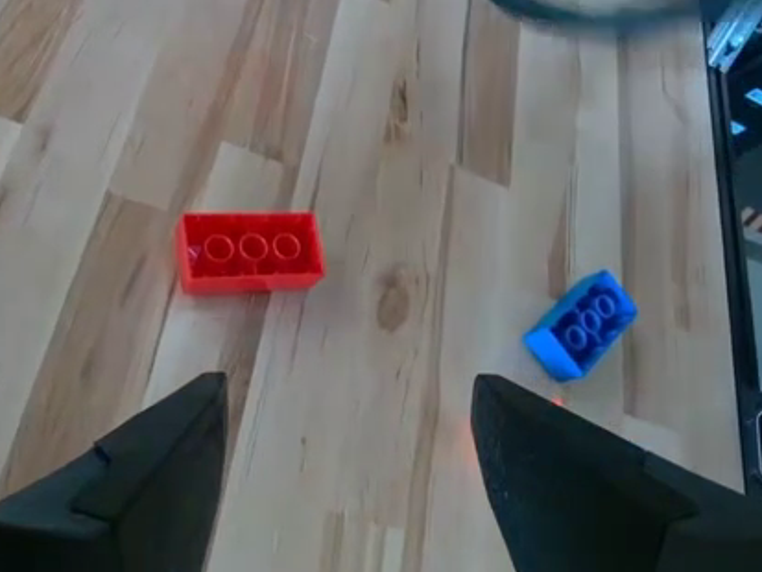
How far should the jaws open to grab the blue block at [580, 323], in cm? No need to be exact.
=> Around 4cm, I'd say.
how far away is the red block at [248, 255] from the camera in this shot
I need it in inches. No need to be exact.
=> Roughly 11in from the viewpoint.
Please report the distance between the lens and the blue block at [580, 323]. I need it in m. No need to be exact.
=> Roughly 0.33m from the viewpoint.
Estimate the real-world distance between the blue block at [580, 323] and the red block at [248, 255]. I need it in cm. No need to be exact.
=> Straight line: 19cm.
